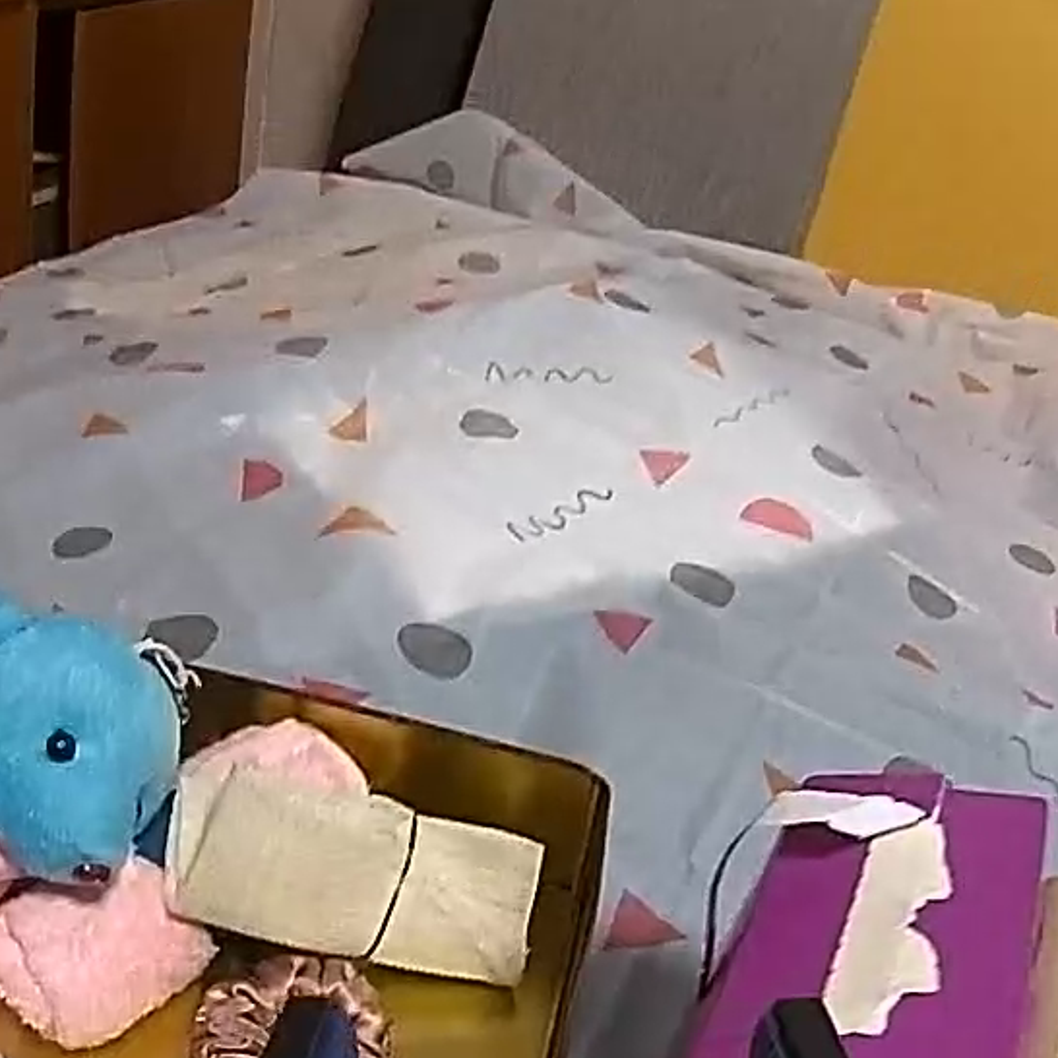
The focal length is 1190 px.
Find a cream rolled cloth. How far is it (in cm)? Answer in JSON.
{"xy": [347, 869], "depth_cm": 31.9}
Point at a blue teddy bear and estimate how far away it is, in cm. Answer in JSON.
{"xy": [37, 752], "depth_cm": 27.6}
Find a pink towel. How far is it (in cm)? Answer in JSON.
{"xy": [95, 956], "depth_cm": 28.7}
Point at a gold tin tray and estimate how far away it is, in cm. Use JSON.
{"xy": [502, 1024], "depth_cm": 33.9}
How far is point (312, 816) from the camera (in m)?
0.31
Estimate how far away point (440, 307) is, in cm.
67.4
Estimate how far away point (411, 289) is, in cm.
75.9
